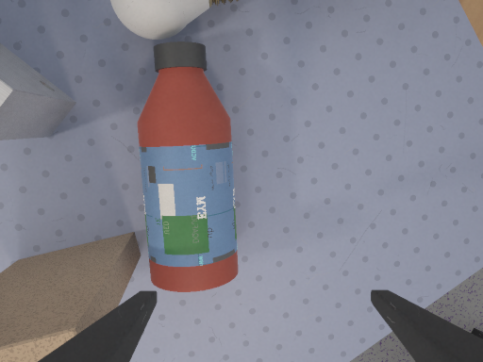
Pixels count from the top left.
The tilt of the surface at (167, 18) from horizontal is 52°.
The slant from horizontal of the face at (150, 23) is 54°.
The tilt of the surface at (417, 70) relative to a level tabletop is 0°.
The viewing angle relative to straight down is 10°.
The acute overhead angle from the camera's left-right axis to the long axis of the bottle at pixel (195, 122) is 87°.
